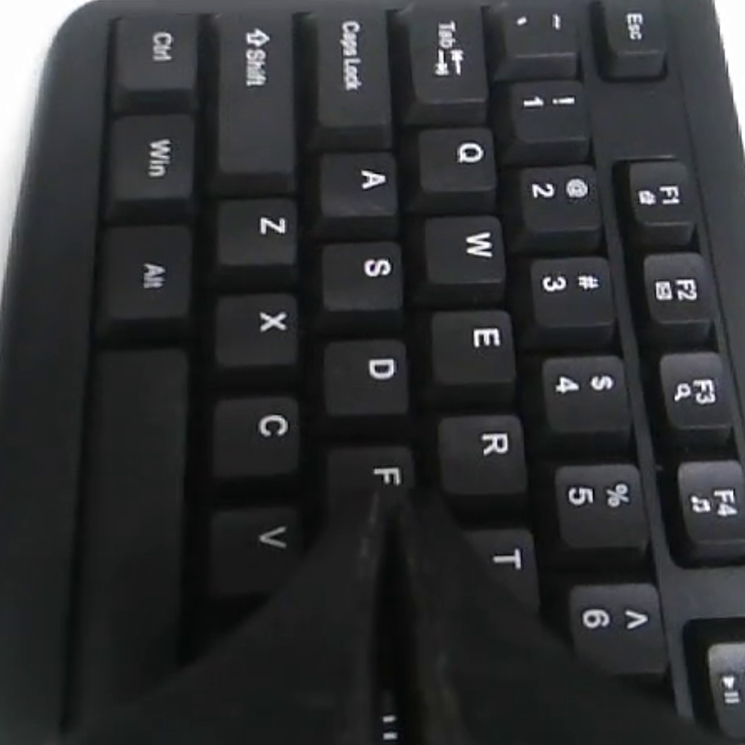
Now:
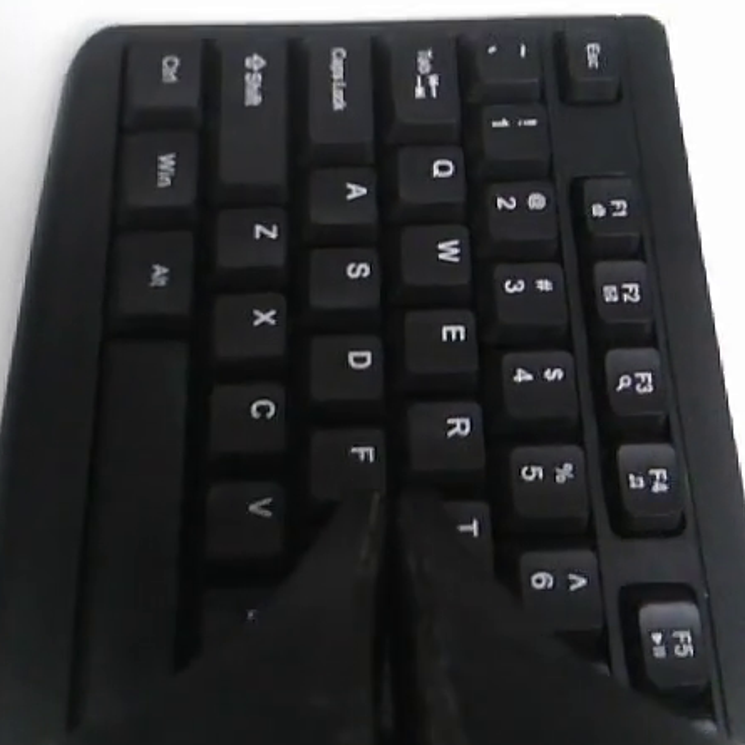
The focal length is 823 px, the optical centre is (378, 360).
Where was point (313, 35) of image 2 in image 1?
[322, 8]
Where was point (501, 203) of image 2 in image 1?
[536, 190]
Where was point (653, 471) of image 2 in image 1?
[719, 492]
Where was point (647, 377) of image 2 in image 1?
[707, 385]
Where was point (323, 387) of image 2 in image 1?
[341, 400]
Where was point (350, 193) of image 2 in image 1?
[367, 181]
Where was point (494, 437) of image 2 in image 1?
[536, 456]
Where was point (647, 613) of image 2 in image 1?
[716, 654]
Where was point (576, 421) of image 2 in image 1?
[629, 436]
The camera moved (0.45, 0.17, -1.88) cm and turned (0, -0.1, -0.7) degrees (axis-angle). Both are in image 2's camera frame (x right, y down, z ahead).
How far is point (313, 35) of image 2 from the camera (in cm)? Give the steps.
Match in image 1: (322, 8)
Lens distortion: small
Corrected for the turn = (322, 8) rotated by (0, 0.1, 0.7) degrees = (328, 7)
Disparity in y = 7 - 35 = -28 px
Pixels from centre = 7 - 360 = -353 px
Depth = (focal length * move down - pixels from centre * move ahead) / disparity = (823 * 0.17 - (-353) * (-1.88)) / (-28) = (139.91 - 663.64) / (-28) = -523.73 / (-28) = 18.7 cm
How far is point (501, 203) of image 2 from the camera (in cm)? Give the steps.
Match in image 1: (536, 190)
Lens distortion: small
Corrected for the turn = (536, 190) rotated by (0, 0.1, 0.7) degrees = (540, 192)
Disparity in x = 540 - 501 = 39 px
Pixels from centre = 540 - 378 = 162 px
Depth = (focal length * move right - pixels from centre * move ahead) / disparity = (823 * 0.45 - 162 * (-1.88)) / 39 = (370.35 - (-304.56)) / 39 = 674.91 / 39 = 17.3 cm
